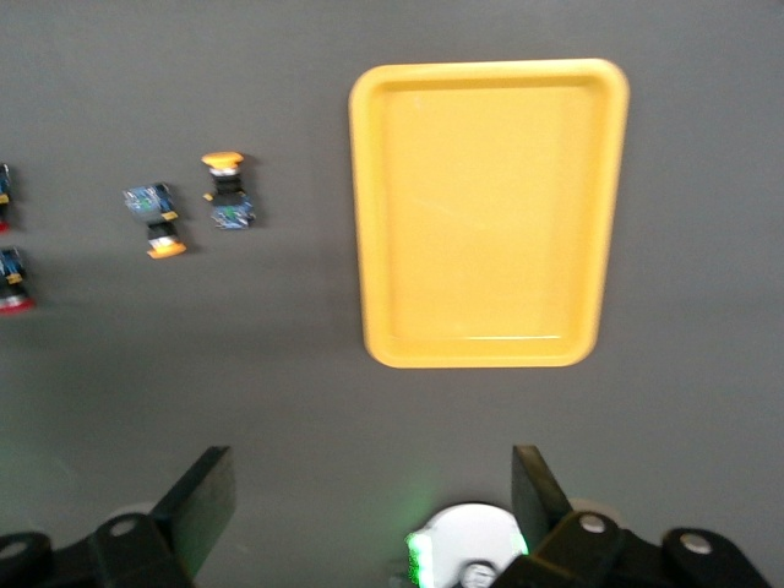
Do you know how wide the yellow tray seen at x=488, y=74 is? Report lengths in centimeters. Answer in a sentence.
The yellow tray seen at x=488, y=74 is approximately 27.1 centimeters in width.
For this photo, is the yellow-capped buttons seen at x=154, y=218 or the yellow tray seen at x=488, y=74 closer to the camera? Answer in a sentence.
Of the yellow-capped buttons seen at x=154, y=218 and the yellow tray seen at x=488, y=74, the one in front from the camera's view is the yellow tray.
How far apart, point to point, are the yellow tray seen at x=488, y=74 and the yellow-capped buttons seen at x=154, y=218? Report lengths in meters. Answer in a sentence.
The actual distance between the yellow tray seen at x=488, y=74 and the yellow-capped buttons seen at x=154, y=218 is close to 0.388 meters.
